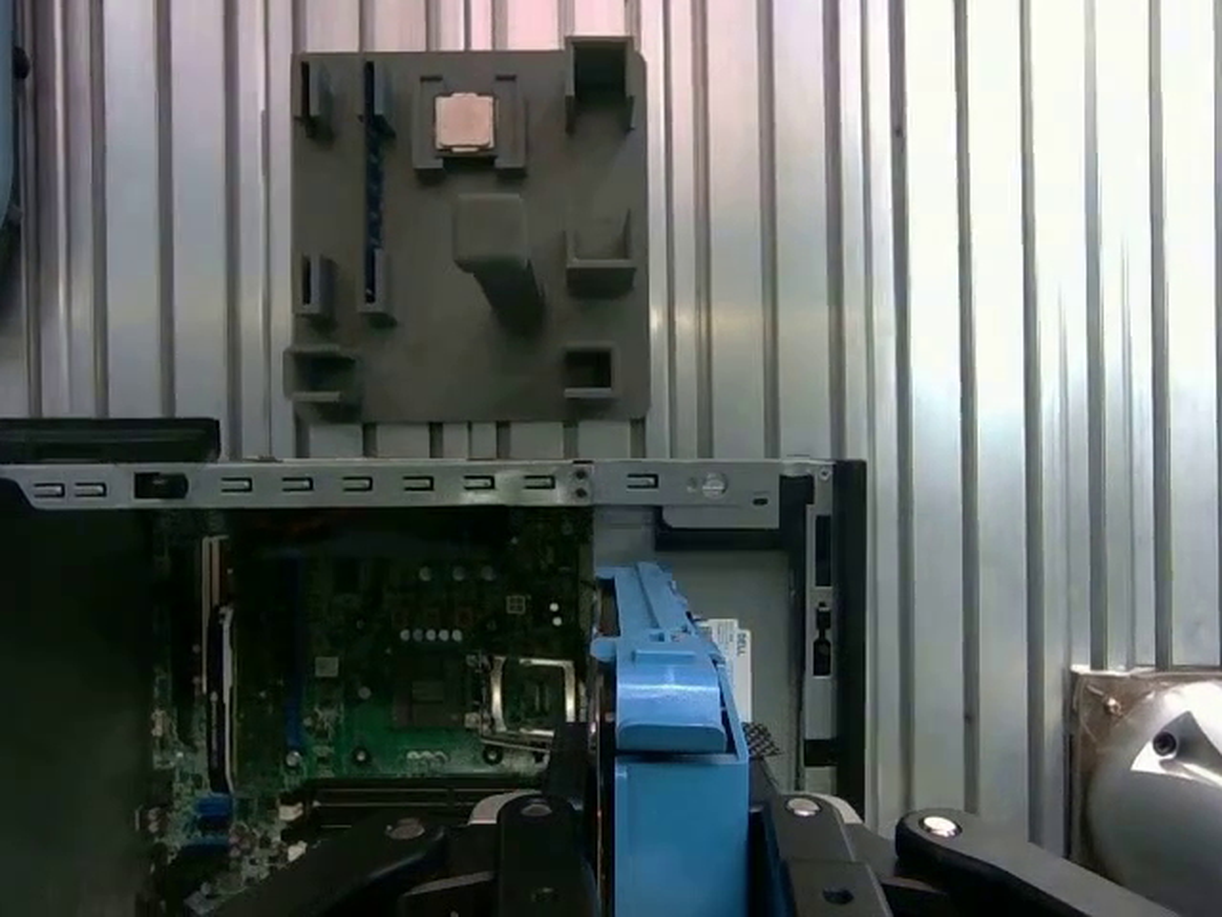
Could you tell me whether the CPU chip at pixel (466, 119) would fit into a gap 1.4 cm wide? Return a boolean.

False

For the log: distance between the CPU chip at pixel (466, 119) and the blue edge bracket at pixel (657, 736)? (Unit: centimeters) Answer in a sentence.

The distance is about 40.1 cm.

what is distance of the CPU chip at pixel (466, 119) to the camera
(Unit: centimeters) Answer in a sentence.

It's about 43.0 cm away.

